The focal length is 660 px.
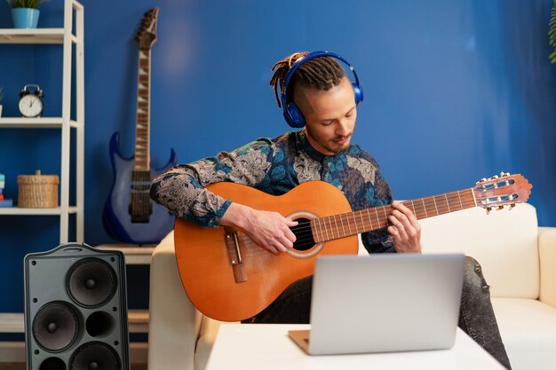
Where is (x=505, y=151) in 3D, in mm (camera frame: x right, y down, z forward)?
(1013, -150, 2953)

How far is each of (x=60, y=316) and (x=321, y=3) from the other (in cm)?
176

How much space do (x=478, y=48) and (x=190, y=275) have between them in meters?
1.89

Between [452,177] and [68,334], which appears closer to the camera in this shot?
[68,334]

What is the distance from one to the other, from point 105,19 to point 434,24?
149 centimetres

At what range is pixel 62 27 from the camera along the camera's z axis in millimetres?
3027

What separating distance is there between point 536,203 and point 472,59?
705mm

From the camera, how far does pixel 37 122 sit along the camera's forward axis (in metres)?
2.81

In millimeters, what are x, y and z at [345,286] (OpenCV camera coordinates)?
(102, 154, 1008)

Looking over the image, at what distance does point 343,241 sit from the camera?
1.72m

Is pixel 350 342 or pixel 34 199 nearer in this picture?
pixel 350 342

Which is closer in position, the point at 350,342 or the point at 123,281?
the point at 350,342

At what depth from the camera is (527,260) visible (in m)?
2.45

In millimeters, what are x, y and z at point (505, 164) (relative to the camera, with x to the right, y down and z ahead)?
(1012, -91, 2951)

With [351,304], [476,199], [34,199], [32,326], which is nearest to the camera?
[351,304]

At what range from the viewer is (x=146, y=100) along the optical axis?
2.89 meters

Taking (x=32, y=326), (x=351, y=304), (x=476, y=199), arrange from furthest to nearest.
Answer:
(x=32, y=326) → (x=476, y=199) → (x=351, y=304)

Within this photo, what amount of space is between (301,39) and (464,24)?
731mm

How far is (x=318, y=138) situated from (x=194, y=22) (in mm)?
1397

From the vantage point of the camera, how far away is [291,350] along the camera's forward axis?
1.11 metres

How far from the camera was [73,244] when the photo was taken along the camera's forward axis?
2.08 m

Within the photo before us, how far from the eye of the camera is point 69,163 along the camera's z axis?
3.03m

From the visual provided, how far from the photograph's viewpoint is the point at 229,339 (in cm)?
118
